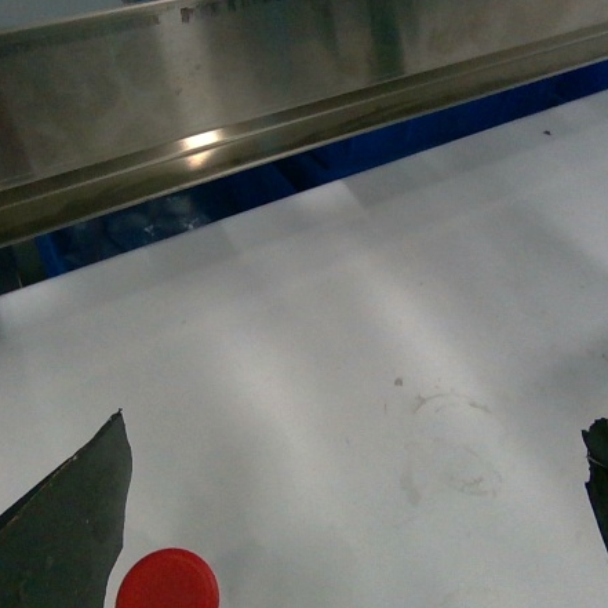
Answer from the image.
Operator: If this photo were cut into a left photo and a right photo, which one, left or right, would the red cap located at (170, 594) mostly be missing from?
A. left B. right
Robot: B
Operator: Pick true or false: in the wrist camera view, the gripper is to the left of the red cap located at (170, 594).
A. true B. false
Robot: B
